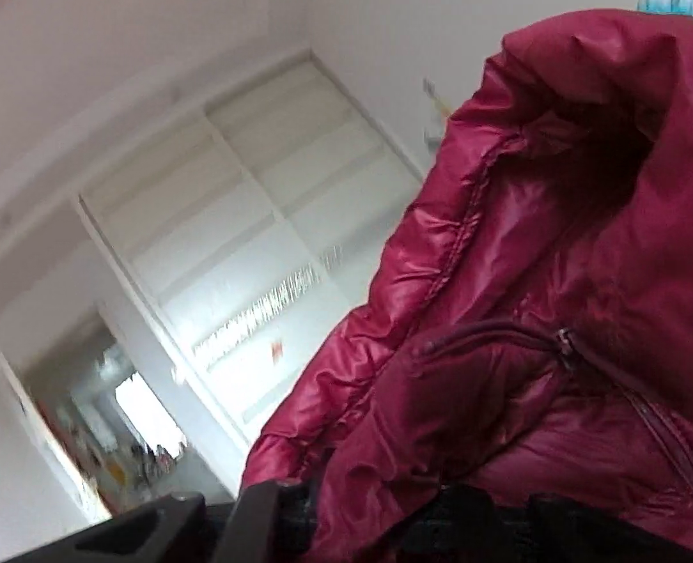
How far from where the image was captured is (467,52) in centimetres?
167.4

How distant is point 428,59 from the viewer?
1890 mm

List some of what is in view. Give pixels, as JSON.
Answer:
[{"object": "shiny dark red puffer jacket", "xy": [594, 299]}]

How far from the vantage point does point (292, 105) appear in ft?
8.321

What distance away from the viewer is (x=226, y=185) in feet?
7.985

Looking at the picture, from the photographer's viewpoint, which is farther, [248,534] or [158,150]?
[158,150]

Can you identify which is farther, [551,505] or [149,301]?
[149,301]

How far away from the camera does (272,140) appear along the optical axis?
2.493m

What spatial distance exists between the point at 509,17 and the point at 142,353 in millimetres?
2514

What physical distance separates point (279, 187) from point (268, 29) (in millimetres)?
914

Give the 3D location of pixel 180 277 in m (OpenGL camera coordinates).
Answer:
(-0.852, 0.040, -2.364)

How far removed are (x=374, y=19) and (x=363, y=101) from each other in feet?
1.899

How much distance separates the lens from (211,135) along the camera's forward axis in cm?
246.4

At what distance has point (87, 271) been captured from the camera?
260.3cm

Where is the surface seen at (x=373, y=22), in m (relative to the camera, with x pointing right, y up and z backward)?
(0.113, 1.221, -1.999)

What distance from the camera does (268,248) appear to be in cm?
242.6

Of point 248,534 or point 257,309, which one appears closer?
point 248,534
